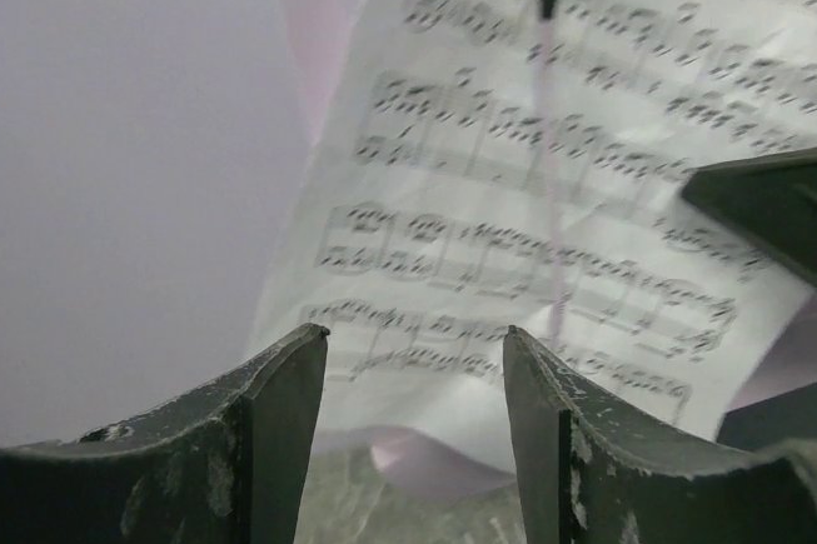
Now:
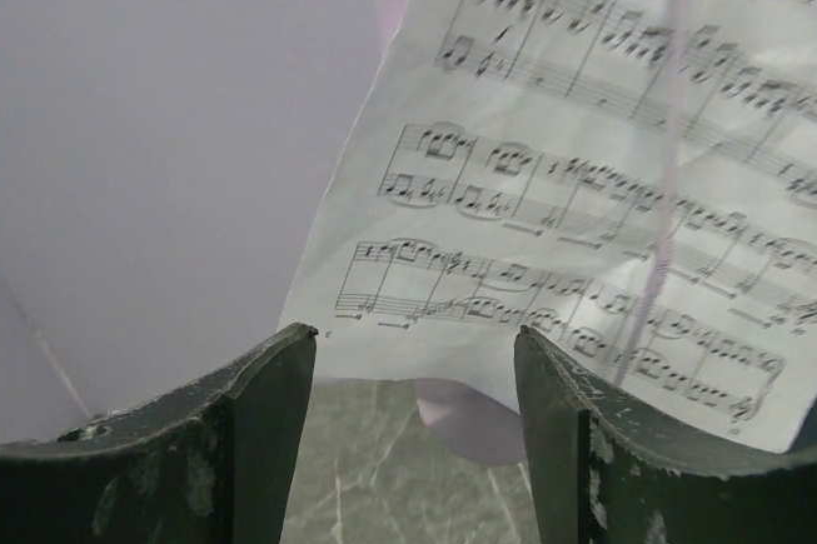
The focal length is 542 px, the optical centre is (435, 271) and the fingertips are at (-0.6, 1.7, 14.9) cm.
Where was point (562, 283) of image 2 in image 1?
[488, 331]
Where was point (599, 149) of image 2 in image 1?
[501, 215]
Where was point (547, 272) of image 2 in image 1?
[473, 321]
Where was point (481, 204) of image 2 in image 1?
[406, 267]
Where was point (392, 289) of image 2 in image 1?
[337, 346]
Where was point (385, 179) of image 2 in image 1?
[322, 252]
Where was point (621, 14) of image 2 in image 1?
[500, 110]
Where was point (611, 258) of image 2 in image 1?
[527, 306]
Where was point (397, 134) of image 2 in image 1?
[327, 215]
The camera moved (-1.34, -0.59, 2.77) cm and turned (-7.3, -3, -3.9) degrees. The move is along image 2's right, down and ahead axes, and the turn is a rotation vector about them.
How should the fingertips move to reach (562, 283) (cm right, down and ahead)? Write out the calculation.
In image 1: (488, 331)
Lens distortion: small
Without the rotation = (488, 331) rotated by (7.3, 3, 3.9) degrees = (515, 266)
Parallax in x = 515 - 562 = -47 px
Pixels from centre = 515 - 435 = 80 px
Depth = (focal length · move right - pixels from centre · move ahead) / parallax = (542 · (-1.34) - 80 · 2.77) / (-47) = (-726.28 - 221.6) / (-47) = -947.88 / (-47) = 20.2 cm
Right of the camera = (x - centre x) · depth / focal length = (562 - 435) · 20.2 / 542 = 4.7 cm
Down from the camera = (y - centre y) · depth / focal length = (283 - 271) · 20.2 / 542 = 0.4 cm
From the fingertips = (right, down, depth) - fingertips = (4.7, 0.4, 20.2) - (-0.6, 1.7, 14.9) = (5.3, -1.3, 5.3) cm
If I closed now, would that point be between the fingertips? no
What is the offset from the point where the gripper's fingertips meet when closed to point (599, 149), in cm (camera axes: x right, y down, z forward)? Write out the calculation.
In image 1: (501, 215)
Lens distortion: small
Without the rotation = (501, 215) rotated by (7.3, 3, 3.9) degrees = (538, 149)
Parallax in x = 538 - 599 = -61 px
Pixels from centre = 538 - 435 = 103 px
Depth = (focal length · move right - pixels from centre · move ahead) / parallax = (542 · (-1.34) - 103 · 2.77) / (-61) = (-726.28 - 285.31) / (-61) = -1011.59 / (-61) = 16.6 cm
Right of the camera = (x - centre x) · depth / focal length = (599 - 435) · 16.6 / 542 = 5.0 cm
Down from the camera = (y - centre y) · depth / focal length = (149 - 271) · 16.6 / 542 = -3.7 cm
From the fingertips = (right, down, depth) - fingertips = (5.0, -3.7, 16.6) - (-0.6, 1.7, 14.9) = (5.6, -5.4, 1.7) cm
If I closed now, would that point be between the fingertips? no
